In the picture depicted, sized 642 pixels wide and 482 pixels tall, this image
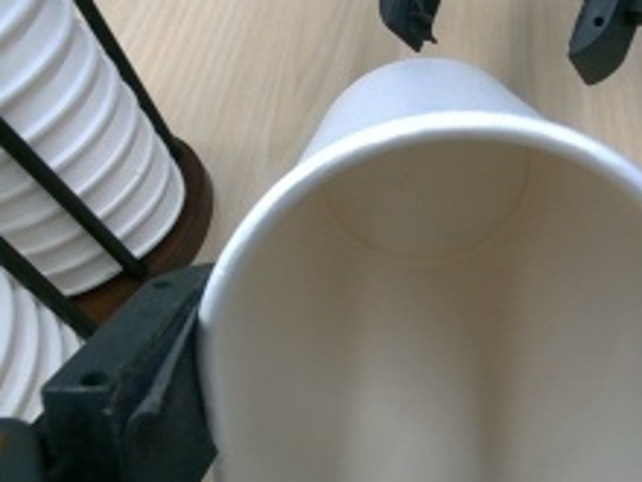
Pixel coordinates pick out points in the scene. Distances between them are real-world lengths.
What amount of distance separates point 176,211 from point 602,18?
182mm

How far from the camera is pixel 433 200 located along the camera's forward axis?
0.174 m

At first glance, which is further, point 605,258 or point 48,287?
point 48,287

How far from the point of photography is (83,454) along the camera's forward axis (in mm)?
68

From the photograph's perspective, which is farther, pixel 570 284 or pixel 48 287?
pixel 48 287

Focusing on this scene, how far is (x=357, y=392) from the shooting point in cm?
12.8

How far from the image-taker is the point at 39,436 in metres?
0.070

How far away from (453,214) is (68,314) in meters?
0.137

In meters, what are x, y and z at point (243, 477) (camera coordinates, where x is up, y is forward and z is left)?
(-0.033, 0.088, 0.010)

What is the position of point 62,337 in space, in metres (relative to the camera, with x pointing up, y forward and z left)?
(-0.032, 0.218, 0.084)

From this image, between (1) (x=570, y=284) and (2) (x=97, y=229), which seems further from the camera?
(2) (x=97, y=229)

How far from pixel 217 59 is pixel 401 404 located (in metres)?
0.277

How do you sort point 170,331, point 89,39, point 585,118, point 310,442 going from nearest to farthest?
point 170,331, point 310,442, point 89,39, point 585,118

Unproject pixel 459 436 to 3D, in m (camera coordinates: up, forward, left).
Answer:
(-0.037, 0.116, -0.026)

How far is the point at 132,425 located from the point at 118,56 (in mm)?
220

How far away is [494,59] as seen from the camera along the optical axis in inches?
11.81

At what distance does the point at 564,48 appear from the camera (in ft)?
0.960

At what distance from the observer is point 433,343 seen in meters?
0.143

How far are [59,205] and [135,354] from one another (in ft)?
0.566

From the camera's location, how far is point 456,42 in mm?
314

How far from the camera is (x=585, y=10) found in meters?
0.173

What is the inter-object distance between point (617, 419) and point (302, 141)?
23.3 cm

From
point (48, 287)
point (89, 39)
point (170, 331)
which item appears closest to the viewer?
point (170, 331)
